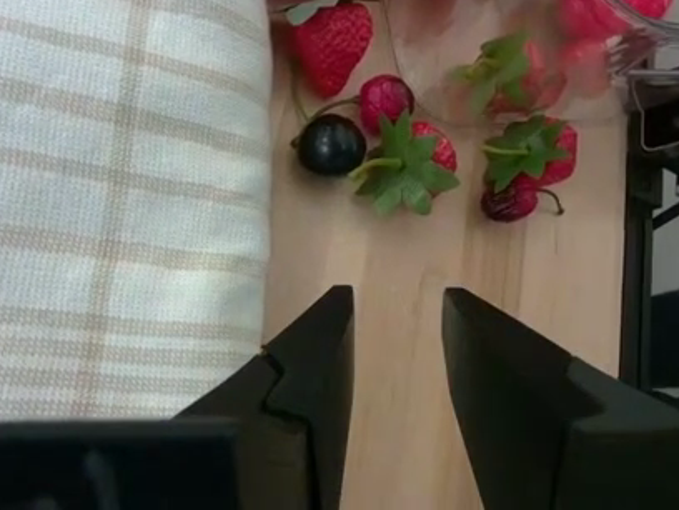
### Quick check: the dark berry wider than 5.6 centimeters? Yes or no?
no

